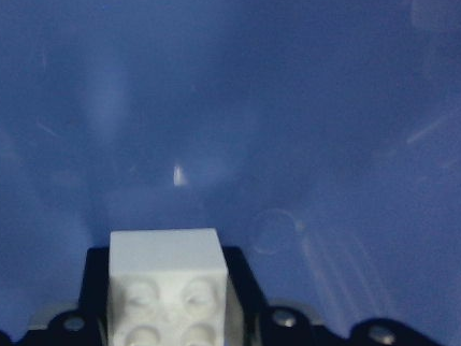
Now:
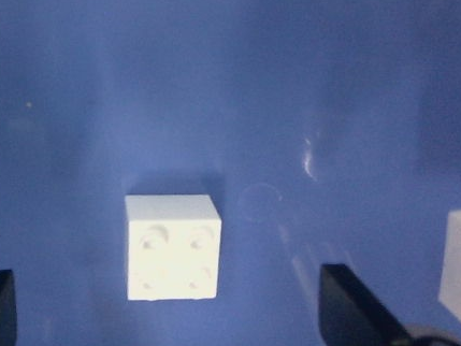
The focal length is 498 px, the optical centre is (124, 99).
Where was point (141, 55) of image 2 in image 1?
[40, 55]
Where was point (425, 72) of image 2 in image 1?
[447, 75]
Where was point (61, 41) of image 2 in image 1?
out of view
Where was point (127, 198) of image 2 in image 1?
moved
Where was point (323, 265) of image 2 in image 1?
on the gripper
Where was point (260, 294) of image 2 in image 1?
out of view
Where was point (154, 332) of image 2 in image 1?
out of view
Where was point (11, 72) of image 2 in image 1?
out of view
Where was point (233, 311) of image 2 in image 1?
out of view
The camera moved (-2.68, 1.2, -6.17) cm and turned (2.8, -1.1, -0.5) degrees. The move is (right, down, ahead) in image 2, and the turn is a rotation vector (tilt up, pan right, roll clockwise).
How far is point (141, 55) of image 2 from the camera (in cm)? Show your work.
In image 1: (40, 55)
Lens distortion: small
Without the rotation = (40, 55) rotated by (-2.8, 1.1, 0.5) degrees = (50, 79)
Parallax in x = 50 - 141 = -91 px
Pixels from centre = 50 - 124 = -74 px
Depth = (focal length * move right - pixels from centre * move ahead) / parallax = (498 * (-2.68) - (-74) * (-6.17)) / (-91) = (-1334.64 - 456.58) / (-91) = -1791.22 / (-91) = 19.7 cm
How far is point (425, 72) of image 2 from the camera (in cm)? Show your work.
In image 1: (447, 75)
Lens distortion: small
Without the rotation = (447, 75) rotated by (-2.8, 1.1, 0.5) degrees = (461, 102)
Parallax in x = 461 - 425 = 36 px
Pixels from centre = 461 - 124 = 337 px
Depth = (focal length * move right - pixels from centre * move ahead) / parallax = (498 * (-2.68) - 337 * (-6.17)) / 36 = (-1334.64 - (-2079.29)) / 36 = 744.65 / 36 = 20.7 cm
